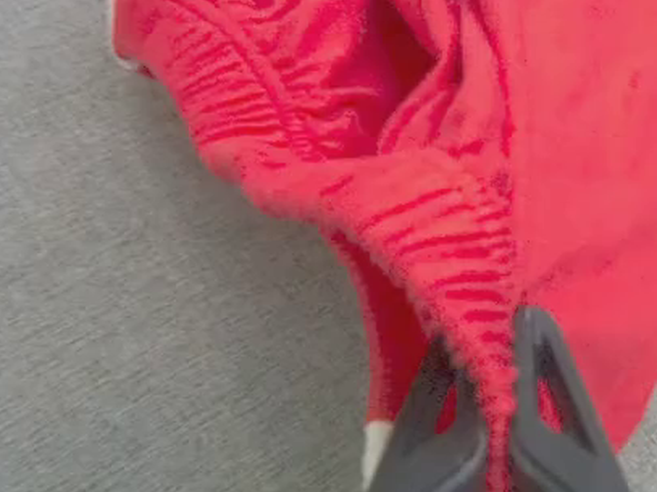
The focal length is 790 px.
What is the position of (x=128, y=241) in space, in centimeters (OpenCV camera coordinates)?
(-4.9, -0.1, 21.1)

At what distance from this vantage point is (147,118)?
0.739ft

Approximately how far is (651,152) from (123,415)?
0.507 ft

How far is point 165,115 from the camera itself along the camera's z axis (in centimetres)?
22.6

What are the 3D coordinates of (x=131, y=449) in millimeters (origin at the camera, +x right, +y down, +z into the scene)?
(-45, 47, 193)

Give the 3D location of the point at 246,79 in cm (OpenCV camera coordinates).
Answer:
(-1.7, -3.7, 18.4)

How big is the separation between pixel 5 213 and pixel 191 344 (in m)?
0.057

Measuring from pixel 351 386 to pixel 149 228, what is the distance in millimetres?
66

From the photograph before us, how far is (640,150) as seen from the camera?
0.210 meters

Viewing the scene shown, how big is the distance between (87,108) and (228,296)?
6.4 centimetres

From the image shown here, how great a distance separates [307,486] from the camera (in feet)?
0.633

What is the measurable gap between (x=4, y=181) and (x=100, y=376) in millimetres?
57

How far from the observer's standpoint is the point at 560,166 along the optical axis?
198 mm

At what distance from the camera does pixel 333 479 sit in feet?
0.637

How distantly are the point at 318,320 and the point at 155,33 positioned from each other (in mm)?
79

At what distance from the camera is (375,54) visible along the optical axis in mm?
205

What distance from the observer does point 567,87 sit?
210 mm

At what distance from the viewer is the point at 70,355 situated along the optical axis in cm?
20.0
